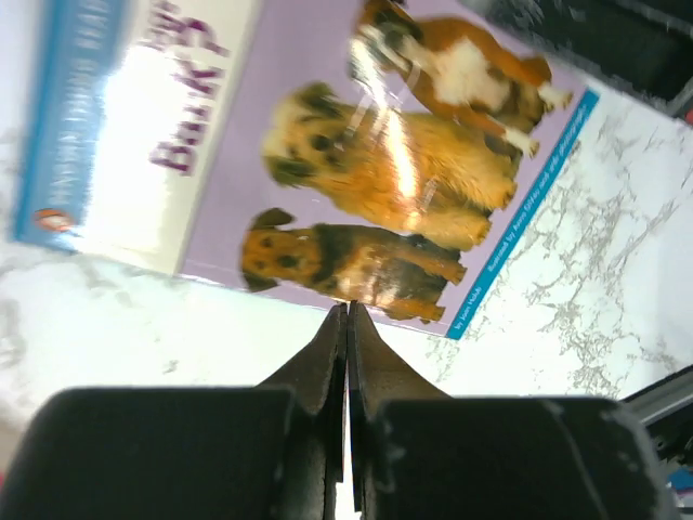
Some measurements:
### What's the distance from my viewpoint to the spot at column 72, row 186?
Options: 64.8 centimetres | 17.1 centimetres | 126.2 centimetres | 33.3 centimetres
17.1 centimetres

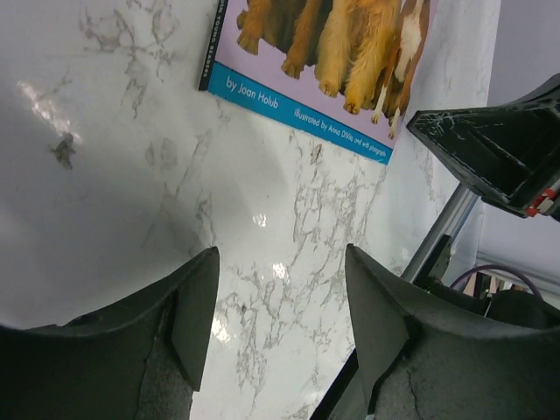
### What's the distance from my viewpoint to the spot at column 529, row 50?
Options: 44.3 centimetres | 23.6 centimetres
44.3 centimetres

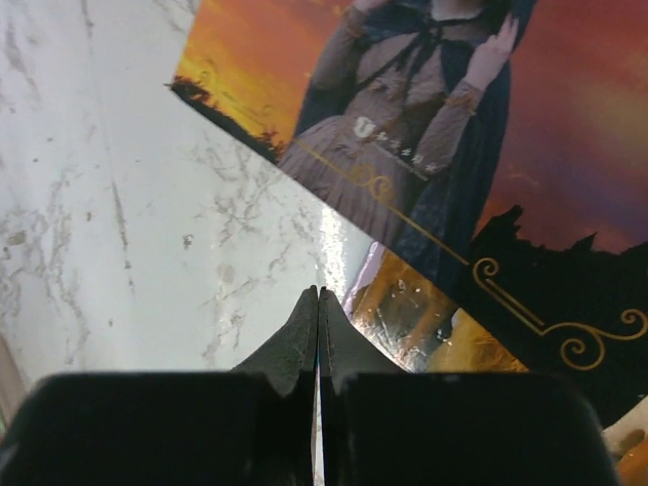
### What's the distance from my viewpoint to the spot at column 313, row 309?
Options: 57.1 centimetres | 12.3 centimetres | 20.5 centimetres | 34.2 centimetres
12.3 centimetres

